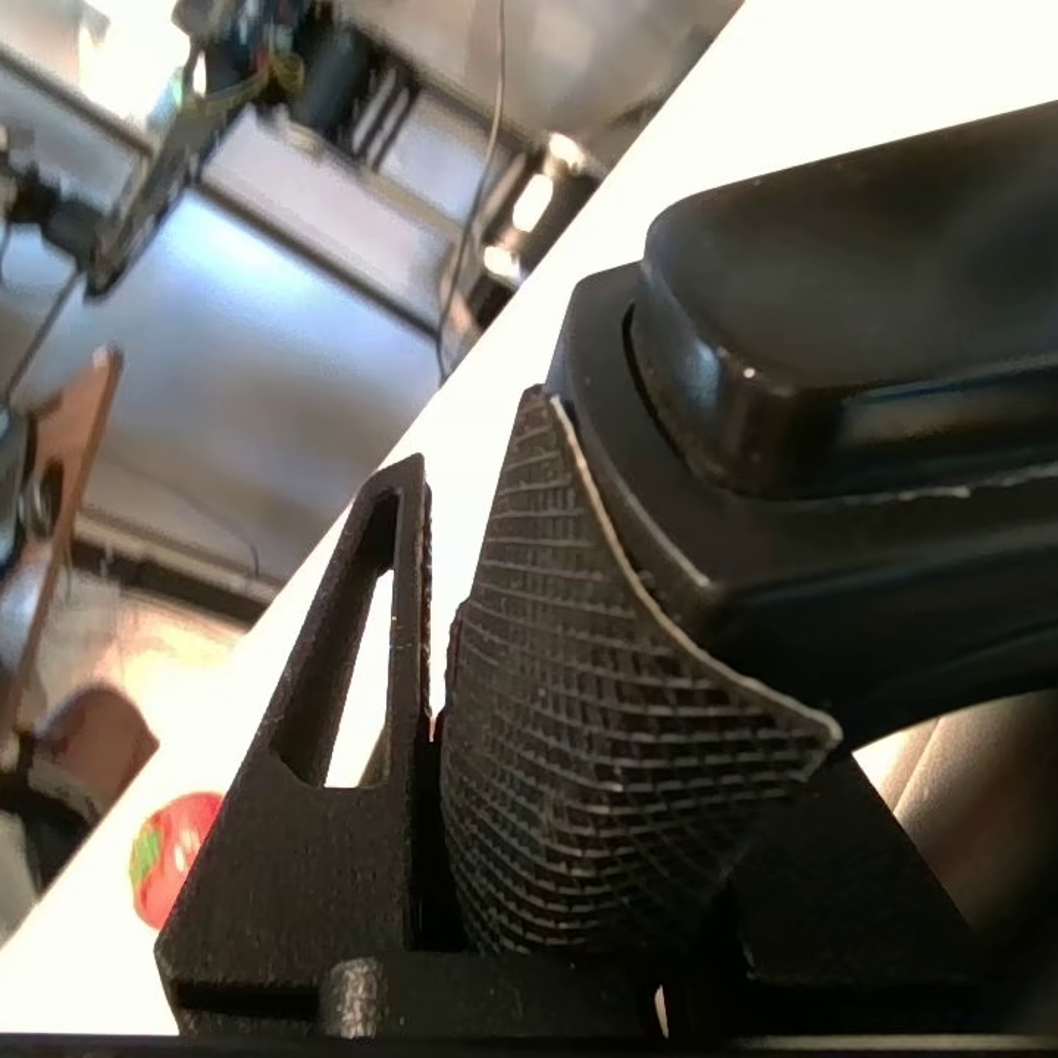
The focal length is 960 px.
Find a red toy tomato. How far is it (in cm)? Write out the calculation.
Location: (177, 828)
Edges: (137, 908), (191, 794)
Apparent size = sqrt((191 - 137)^2 + (908 - 794)^2) = 126 px
Real size: about 5.9 cm
Depth = focal length * real size / apparent size = 960 * 5.9 / 126 = 45.0 cm
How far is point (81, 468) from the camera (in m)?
1.124
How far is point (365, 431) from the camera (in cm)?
184.0
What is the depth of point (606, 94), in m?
1.510
